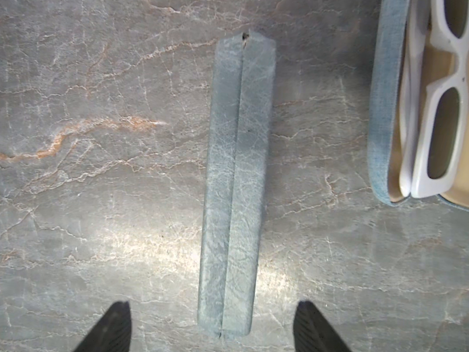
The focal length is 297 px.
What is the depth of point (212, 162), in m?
0.164
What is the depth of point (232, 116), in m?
0.160
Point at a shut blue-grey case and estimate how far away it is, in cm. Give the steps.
Pixel: (234, 178)
Edge pixels: (223, 336), (247, 31)
Span in the image = √((247 − 223)² + (336 − 31)²) = 306 px
Real span ≈ 16.1 cm
Depth = focal length × real span ÷ span in the image = 297 × 16.1 ÷ 306 = 15.6 cm
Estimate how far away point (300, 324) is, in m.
0.090
